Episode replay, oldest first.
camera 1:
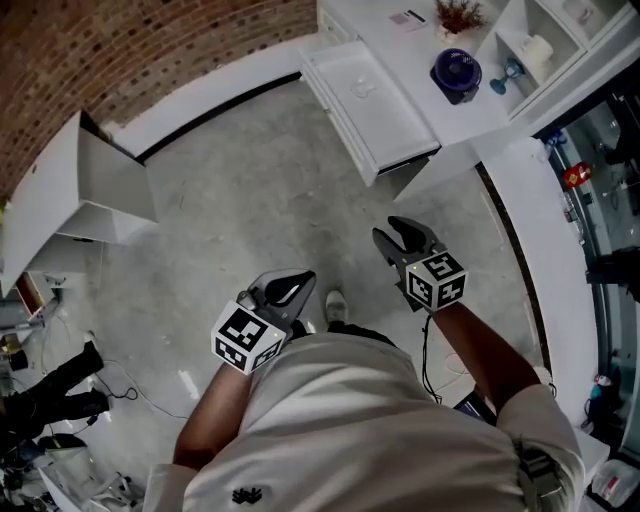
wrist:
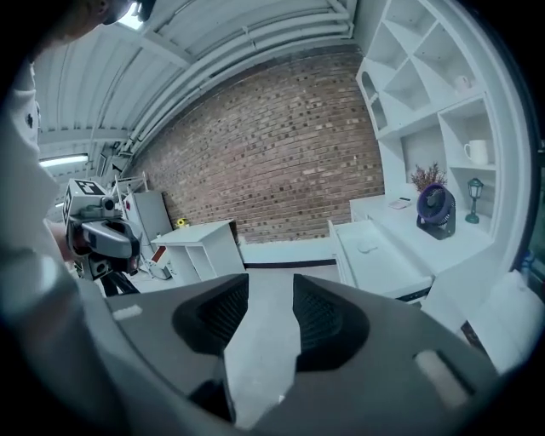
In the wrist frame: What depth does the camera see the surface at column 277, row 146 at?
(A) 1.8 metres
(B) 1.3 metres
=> (B)
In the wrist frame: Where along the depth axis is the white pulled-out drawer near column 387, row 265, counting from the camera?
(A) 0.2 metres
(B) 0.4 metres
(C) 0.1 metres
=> (B)
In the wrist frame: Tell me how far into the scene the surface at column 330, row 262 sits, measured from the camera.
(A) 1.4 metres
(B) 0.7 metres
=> (A)
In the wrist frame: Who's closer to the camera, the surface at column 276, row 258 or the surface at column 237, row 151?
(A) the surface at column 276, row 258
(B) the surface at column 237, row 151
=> (B)
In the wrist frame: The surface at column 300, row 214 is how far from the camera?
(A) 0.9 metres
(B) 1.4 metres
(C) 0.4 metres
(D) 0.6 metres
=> (B)
